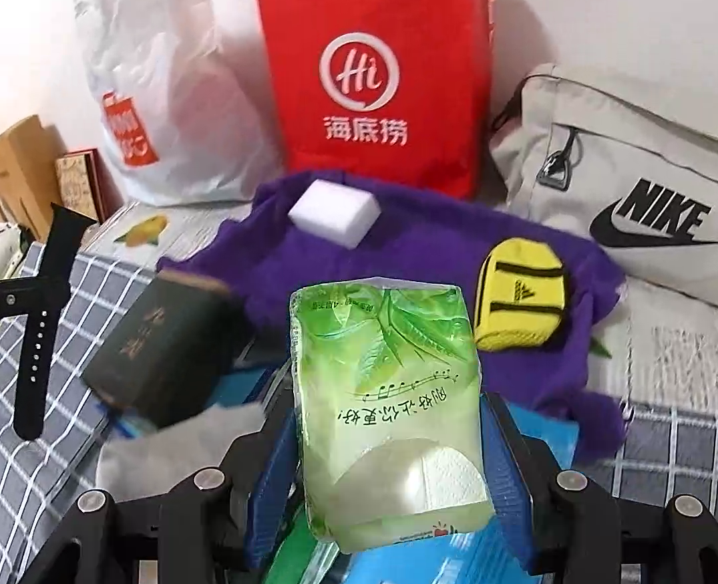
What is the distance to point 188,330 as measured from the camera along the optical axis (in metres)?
0.275

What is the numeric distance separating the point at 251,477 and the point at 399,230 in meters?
0.359

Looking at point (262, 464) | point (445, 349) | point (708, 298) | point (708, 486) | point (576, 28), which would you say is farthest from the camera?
point (576, 28)

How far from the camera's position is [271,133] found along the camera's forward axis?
49.4 cm

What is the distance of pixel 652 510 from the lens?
0.062 metres

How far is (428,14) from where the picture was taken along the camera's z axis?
0.301 metres

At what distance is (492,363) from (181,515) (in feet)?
0.863

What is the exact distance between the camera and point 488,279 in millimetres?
328

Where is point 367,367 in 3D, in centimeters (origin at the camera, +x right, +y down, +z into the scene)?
(0.2, 2.0, 10.9)

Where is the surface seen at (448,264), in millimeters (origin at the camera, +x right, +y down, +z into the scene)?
(83, -25, 374)

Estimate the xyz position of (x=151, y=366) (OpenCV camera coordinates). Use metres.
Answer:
(-0.141, 0.050, 0.251)

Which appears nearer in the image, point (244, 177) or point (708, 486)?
point (708, 486)

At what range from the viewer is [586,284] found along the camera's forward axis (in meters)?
0.301

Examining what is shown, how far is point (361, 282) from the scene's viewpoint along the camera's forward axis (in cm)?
12.6

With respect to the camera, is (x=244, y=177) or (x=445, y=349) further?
(x=244, y=177)

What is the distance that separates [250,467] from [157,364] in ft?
0.672

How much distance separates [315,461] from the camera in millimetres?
96

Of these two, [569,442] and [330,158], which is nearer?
[569,442]

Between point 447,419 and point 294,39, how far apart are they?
1.332 feet

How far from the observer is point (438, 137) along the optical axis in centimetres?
38.4

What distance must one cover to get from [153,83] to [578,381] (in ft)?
1.571

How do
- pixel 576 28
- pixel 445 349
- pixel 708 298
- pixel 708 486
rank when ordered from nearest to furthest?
pixel 445 349 → pixel 708 486 → pixel 708 298 → pixel 576 28

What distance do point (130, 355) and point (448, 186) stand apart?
13.47 inches
